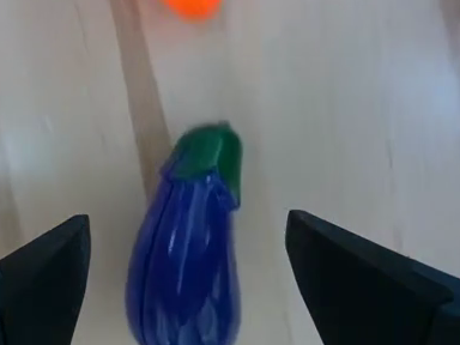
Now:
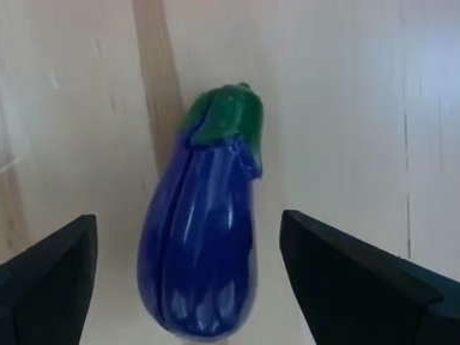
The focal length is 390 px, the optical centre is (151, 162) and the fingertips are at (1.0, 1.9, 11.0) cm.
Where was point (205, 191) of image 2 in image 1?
[185, 220]
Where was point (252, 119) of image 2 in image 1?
[230, 155]
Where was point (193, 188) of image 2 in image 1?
[174, 218]
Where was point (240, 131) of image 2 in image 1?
[215, 163]
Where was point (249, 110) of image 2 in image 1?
[225, 144]
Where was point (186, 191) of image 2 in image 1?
[164, 220]
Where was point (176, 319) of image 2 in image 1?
out of view
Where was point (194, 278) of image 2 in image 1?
[176, 306]
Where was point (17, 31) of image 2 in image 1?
[16, 80]
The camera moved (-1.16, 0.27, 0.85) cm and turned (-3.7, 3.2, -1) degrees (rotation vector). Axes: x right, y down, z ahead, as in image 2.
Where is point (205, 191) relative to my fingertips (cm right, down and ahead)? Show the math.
In image 1: (185, 220)
Lens distortion: small
Without the rotation = (185, 220) rotated by (3.7, -3.2, 1) degrees = (162, 195)
Shift in x = 162 - 205 = -43 px
Pixels from centre = 162 - 151 = 11 px
Depth = (focal length × move right - pixels from centre × move ahead) / shift = (390 × (-1.16) - 11 × 0.85) / (-43) = (-452.4 - 9.35) / (-43) = -461.75 / (-43) = 10.7 cm
Right of the camera = (x - centre x) × depth / focal length = (205 - 151) × 10.7 / 390 = 1.5 cm
Down from the camera = (y - centre y) × depth / focal length = (191 - 162) × 10.7 / 390 = 0.8 cm
From the fingertips = (right, down, depth) - fingertips = (1.5, 0.8, 10.7) - (1.0, 1.9, 11.0) = (0.5, -1.1, -0.3) cm
Between the fingers? maybe
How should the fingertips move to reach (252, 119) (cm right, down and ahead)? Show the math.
In image 1: (230, 155)
Lens distortion: small
Without the rotation = (230, 155) rotated by (3.7, -3.2, 1) degrees = (208, 131)
Shift in x = 208 - 252 = -44 px
Pixels from centre = 208 - 151 = 57 px
Depth = (focal length × move right - pixels from centre × move ahead) / shift = (390 × (-1.16) - 57 × 0.85) / (-44) = (-452.4 - 48.45) / (-44) = -500.85 / (-44) = 11.4 cm
Right of the camera = (x - centre x) × depth / focal length = (252 - 151) × 11.4 / 390 = 3.0 cm
Down from the camera = (y - centre y) × depth / focal length = (119 - 162) × 11.4 / 390 = -1.3 cm
From the fingertips = (right, down, depth) - fingertips = (3.0, -1.3, 11.4) - (1.0, 1.9, 11.0) = (2.0, -3.2, 0.4) cm
Between the fingers? no
